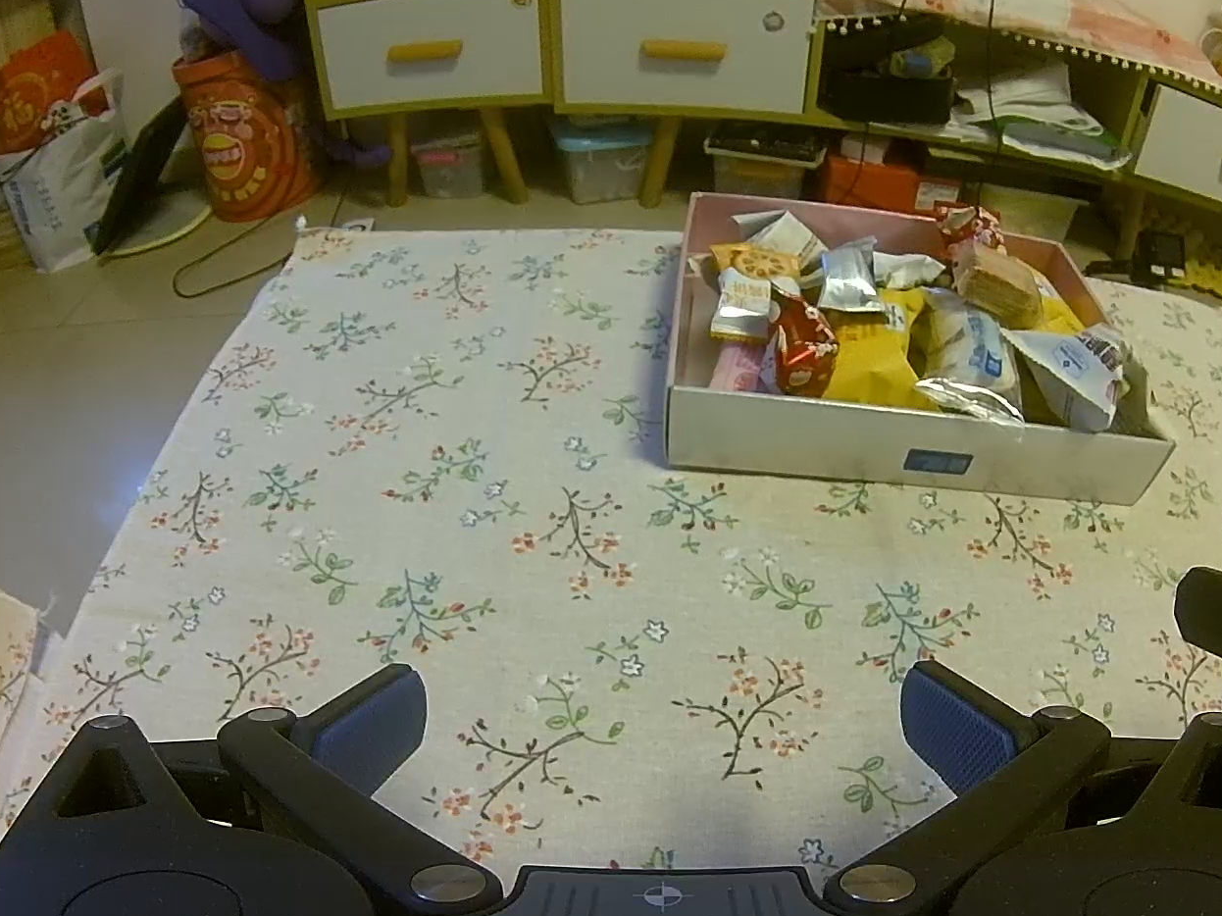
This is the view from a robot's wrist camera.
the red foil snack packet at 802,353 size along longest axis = 44 millimetres
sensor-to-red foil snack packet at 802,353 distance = 308 millimetres
